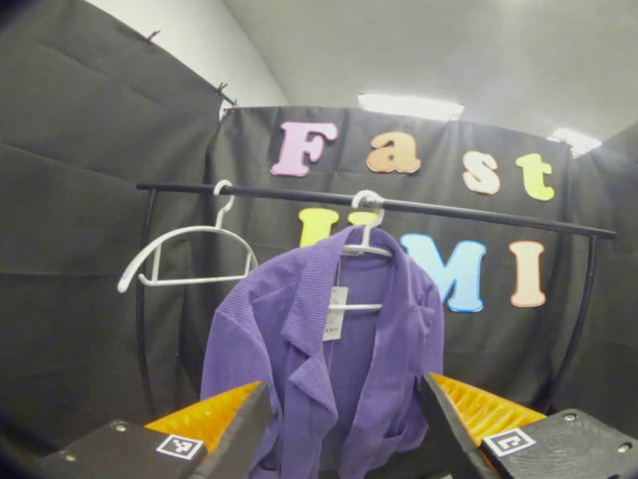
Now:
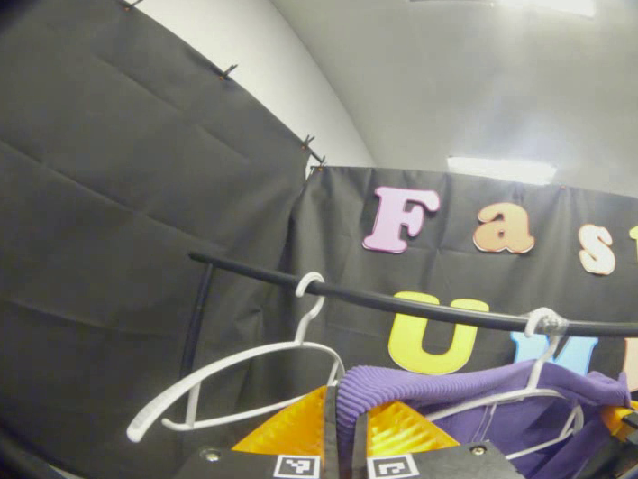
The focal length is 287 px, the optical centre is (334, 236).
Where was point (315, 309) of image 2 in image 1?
[228, 205]
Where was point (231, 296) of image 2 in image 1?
[165, 220]
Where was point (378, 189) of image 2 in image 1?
[284, 124]
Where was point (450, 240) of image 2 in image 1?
[346, 163]
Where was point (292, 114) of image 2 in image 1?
[210, 68]
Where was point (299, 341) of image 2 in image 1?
[218, 227]
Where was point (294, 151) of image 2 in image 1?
[208, 97]
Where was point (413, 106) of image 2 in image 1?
[323, 48]
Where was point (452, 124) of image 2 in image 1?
[362, 63]
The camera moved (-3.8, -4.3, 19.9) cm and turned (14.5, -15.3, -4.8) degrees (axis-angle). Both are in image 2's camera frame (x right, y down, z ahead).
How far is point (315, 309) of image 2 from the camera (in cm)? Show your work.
Same point in image 1: (228, 205)
Lens distortion: too large to triangulate
Estimated depth ~ 34.3 cm
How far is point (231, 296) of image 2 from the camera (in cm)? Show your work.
Same point in image 1: (165, 220)
Lens distortion: too large to triangulate
Estimated depth ~ 94.1 cm
